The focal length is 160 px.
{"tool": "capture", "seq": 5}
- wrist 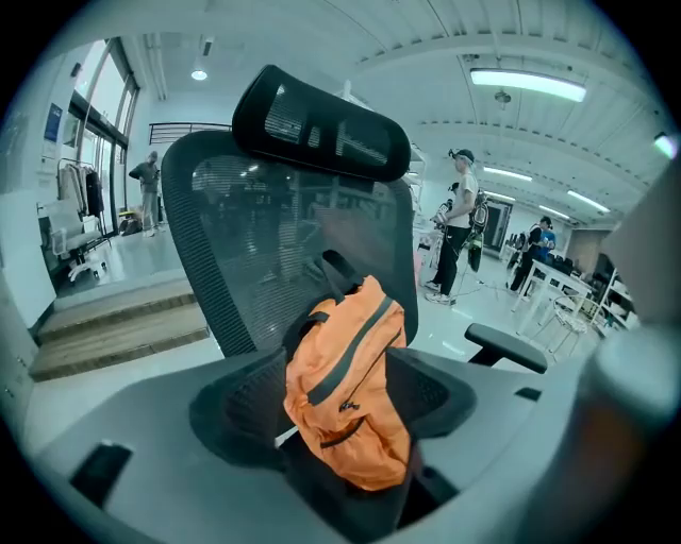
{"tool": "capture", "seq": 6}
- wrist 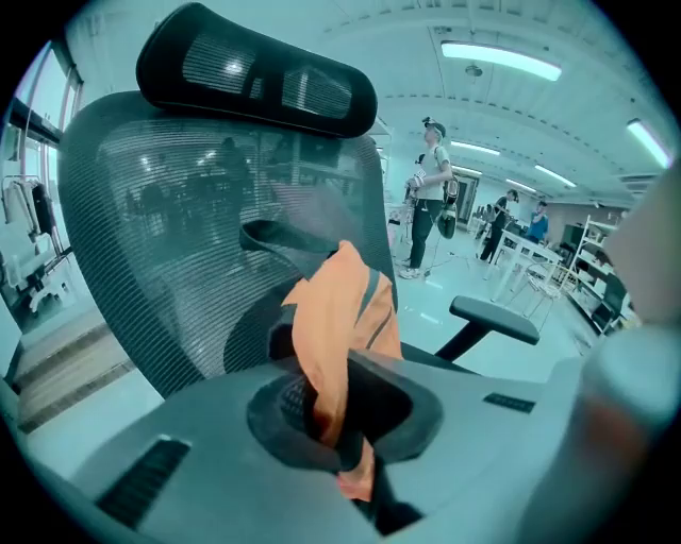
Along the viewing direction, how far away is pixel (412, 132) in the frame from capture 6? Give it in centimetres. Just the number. 331
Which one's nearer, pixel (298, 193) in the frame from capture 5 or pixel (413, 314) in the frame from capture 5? pixel (298, 193) in the frame from capture 5
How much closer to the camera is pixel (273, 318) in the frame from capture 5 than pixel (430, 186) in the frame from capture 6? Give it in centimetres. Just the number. 114
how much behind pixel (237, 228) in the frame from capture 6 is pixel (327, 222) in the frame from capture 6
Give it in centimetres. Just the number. 9
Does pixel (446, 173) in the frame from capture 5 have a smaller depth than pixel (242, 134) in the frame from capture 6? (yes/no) no
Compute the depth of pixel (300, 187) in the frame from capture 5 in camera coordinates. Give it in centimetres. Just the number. 24
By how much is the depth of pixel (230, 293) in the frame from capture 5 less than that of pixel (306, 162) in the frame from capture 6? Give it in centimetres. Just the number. 4
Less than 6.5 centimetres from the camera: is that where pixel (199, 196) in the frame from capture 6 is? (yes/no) no
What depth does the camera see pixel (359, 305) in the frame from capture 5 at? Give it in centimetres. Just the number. 19
